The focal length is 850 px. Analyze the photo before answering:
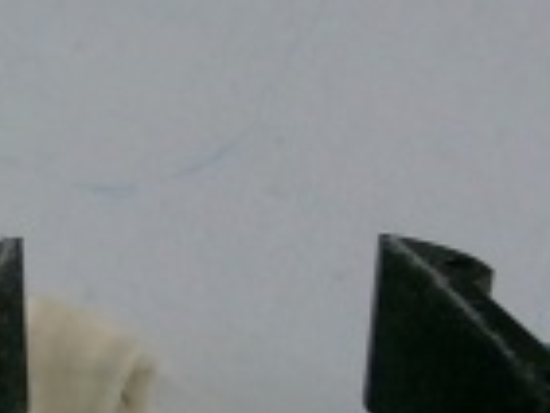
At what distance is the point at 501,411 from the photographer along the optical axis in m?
0.078

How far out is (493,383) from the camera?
0.262 feet

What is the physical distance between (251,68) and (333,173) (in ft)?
0.127

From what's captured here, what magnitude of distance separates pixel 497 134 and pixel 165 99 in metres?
0.078

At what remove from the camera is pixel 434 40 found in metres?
0.234

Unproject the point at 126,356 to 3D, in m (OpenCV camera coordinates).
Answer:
(-0.026, 0.026, 0.145)

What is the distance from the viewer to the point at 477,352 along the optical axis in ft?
0.271

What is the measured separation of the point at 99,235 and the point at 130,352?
34 mm

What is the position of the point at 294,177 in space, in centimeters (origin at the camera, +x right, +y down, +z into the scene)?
(0.3, -0.6, 19.3)

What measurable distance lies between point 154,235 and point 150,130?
0.104ft

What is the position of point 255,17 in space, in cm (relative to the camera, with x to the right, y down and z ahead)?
(-0.6, -5.0, 23.1)

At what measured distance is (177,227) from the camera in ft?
0.580

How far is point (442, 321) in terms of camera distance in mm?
89

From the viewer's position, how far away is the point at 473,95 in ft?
0.725

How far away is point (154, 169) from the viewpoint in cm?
18.7

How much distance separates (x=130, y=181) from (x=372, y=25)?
0.283 feet

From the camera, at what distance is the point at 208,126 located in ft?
0.655
